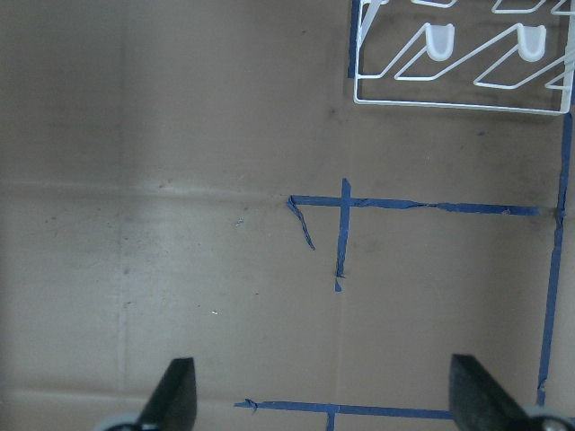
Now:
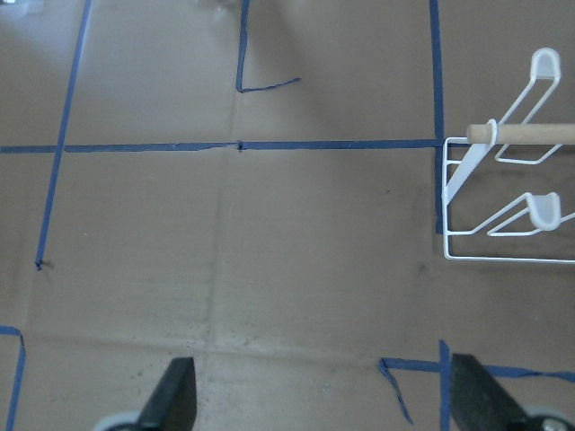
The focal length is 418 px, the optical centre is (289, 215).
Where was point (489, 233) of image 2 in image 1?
[395, 76]
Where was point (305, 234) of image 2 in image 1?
[218, 76]
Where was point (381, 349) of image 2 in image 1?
[290, 188]
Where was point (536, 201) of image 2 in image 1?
[433, 32]
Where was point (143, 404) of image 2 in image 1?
[62, 245]
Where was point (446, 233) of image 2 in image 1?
[357, 76]
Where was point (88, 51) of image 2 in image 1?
out of view
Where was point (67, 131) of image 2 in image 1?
out of view
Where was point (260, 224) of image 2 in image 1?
[169, 64]
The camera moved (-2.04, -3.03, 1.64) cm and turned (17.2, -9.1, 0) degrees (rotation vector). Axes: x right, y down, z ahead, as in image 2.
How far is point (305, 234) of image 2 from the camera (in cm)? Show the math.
Same point in image 1: (218, 76)
Lens distortion: small
Corrected for the turn = (218, 76) rotated by (-17.2, 9.1, 0) degrees = (287, 207)
Parallax in y = 207 - 234 = -27 px
Pixels from centre = 207 - 215 = -8 px
Depth = (focal length * move down - pixels from centre * move ahead) / parallax = (418 * (-3.03) - (-8) * 1.64) / (-27) = (-1266.54 - (-13.12)) / (-27) = -1253.42 / (-27) = 46.4 cm
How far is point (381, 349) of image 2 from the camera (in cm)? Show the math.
Same point in image 1: (290, 188)
Lens distortion: small
Corrected for the turn = (290, 188) rotated by (-17.2, 9.1, 0) degrees = (358, 316)
Parallax in y = 316 - 349 = -33 px
Pixels from centre = 316 - 215 = 101 px
Depth = (focal length * move down - pixels from centre * move ahead) / parallax = (418 * (-3.03) - 101 * 1.64) / (-33) = (-1266.54 - 165.64) / (-33) = -1432.18 / (-33) = 43.4 cm
